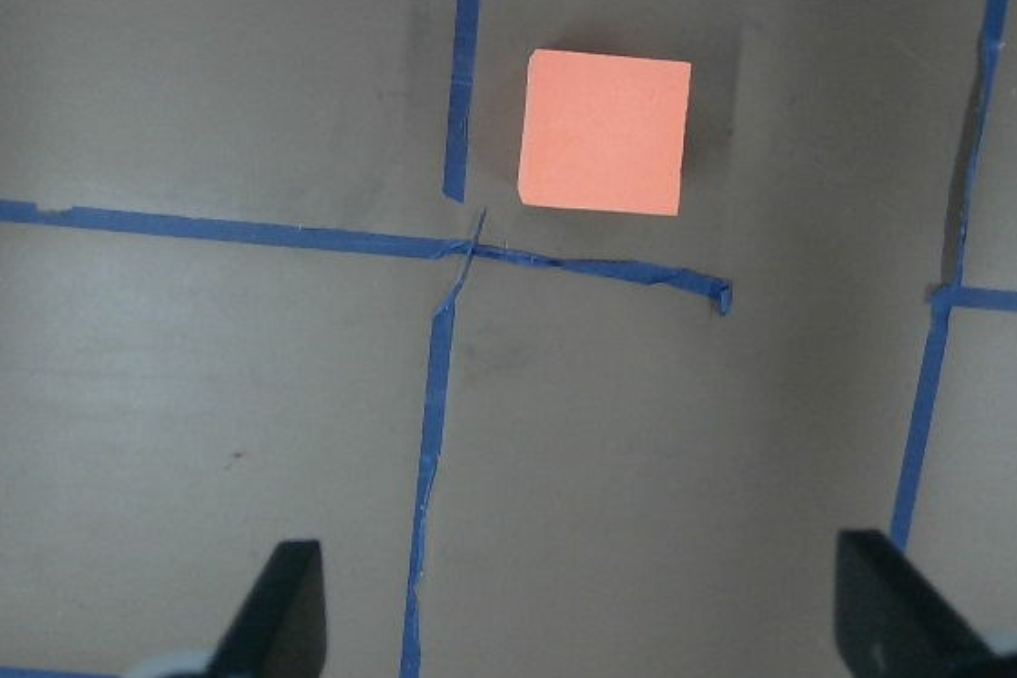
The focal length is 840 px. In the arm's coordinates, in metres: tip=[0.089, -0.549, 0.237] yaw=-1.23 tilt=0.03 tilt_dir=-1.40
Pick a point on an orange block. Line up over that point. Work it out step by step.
Orange block: at (606, 113)
Going straight down, the gripper lands at: (525, 318)
Gap right in the image: about 0.031 m
Gap up in the image: about 0.092 m
Image right, in the arm's axes = (cos(yaw), sin(yaw)) = (cos(-1.23), sin(-1.23)) = (0.334, -0.942)
Image up, in the arm's axes = (-sin(yaw), cos(yaw)) = (0.942, 0.334)
Move = gap right * image right + gap up * image up = 0.031 * (0.334, -0.942) + 0.092 * (0.942, 0.334) = (0.097, 0.002) m
Goal = tip + move = (0.089, -0.549) + (0.097, 0.002) = (0.186, -0.547) m
Length of the move = sqrt(0.097^2 + 0.002^2) = 0.097 m
Lined up already (within 0.02 m)? 0.097 >= 0.02, so no
